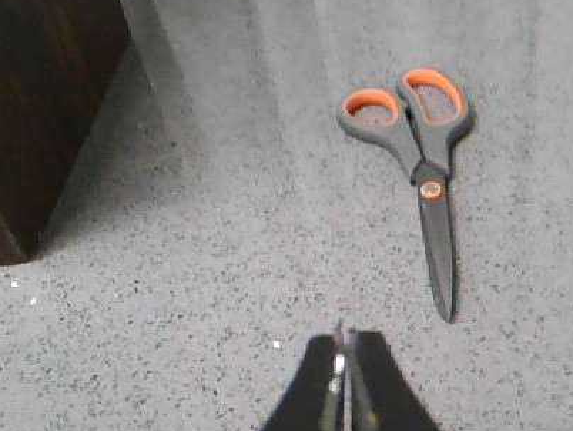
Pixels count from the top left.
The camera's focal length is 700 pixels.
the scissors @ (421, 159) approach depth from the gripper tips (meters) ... 0.263
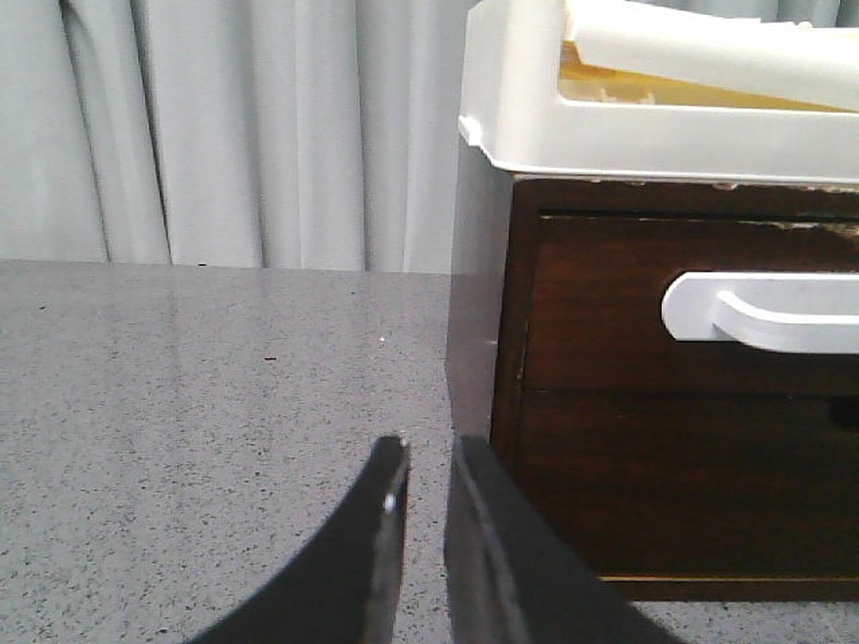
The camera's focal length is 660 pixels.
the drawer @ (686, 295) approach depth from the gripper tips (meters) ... 0.156
